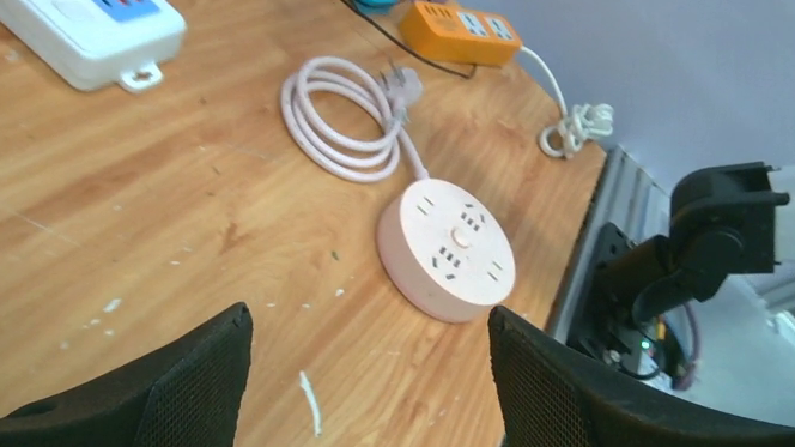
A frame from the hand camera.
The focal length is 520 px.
In a camera coordinate system whose z axis points into the scene, would the white adapter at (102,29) sit at a lower z than the power strip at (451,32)?
yes
From which side of the photo should a sideways-moving cover start so that the power strip stays visible longer than the white adapter, left or right?
left
If you had to nudge the white adapter into the gripper's reach, which direction, right or left, in the camera frame would you nudge it?
right
Stretching a string straight from the camera to each, which of the power strip or the white adapter needs less string?
the white adapter
